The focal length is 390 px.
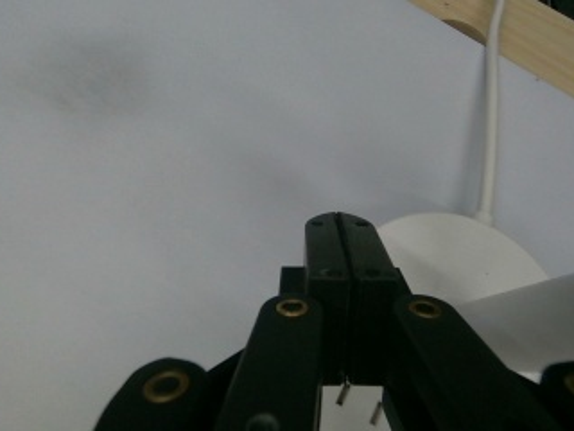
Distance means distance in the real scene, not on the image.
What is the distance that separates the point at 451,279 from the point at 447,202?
5.1 cm

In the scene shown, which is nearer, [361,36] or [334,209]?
[334,209]

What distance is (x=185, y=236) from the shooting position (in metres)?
0.177

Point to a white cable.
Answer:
[490,108]

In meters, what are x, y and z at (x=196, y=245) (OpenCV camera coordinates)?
(-0.040, 0.013, 0.176)

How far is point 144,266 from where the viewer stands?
171 millimetres

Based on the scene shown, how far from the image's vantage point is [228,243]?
177mm

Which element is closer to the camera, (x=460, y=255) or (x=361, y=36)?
(x=460, y=255)

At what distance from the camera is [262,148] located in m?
0.195

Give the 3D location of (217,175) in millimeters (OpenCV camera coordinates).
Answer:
(-33, -19, 189)

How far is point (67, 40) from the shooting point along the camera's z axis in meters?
0.209

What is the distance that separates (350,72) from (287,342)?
186 mm

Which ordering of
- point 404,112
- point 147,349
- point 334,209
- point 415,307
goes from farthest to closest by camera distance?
point 404,112 > point 334,209 > point 147,349 > point 415,307

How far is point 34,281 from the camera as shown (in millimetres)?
165

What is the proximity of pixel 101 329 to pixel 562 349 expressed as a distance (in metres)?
0.160

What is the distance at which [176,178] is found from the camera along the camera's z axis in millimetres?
186

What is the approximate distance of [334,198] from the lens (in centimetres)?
18.9

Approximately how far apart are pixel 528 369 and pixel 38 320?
175 mm
